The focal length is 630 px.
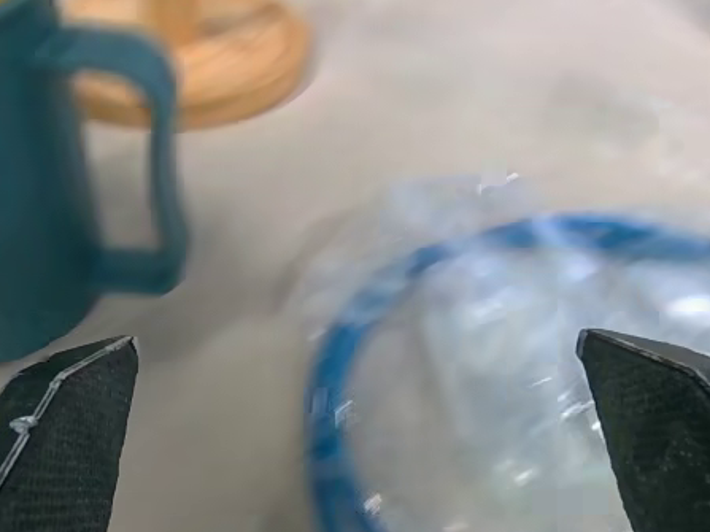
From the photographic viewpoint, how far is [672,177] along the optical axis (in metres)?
0.25

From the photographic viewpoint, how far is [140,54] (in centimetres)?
13.4

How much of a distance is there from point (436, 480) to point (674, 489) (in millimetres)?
69

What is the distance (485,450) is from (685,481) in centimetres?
7.3

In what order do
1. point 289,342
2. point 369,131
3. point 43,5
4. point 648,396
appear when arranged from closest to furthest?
point 648,396, point 43,5, point 289,342, point 369,131

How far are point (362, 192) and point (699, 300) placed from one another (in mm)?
108

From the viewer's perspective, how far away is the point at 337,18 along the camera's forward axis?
0.33 meters

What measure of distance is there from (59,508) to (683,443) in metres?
0.07

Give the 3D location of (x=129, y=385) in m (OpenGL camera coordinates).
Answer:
(-0.035, -0.019, -0.095)

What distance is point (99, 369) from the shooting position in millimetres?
82

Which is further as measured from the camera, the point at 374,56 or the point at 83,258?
the point at 374,56

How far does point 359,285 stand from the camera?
0.18m

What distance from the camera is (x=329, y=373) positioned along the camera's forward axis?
15.4 cm

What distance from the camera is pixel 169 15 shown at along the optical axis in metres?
0.25

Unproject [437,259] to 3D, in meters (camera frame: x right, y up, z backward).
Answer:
(0.024, 0.002, -0.191)

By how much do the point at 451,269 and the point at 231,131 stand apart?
0.11 metres

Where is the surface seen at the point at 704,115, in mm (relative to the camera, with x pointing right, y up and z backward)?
(152, 66, -289)

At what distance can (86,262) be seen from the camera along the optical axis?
0.16 m

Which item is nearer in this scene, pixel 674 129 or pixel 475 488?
pixel 475 488

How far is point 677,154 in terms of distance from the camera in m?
0.26

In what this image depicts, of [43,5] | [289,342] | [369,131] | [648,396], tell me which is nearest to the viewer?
[648,396]

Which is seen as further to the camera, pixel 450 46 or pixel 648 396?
pixel 450 46

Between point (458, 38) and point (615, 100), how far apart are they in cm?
8.1
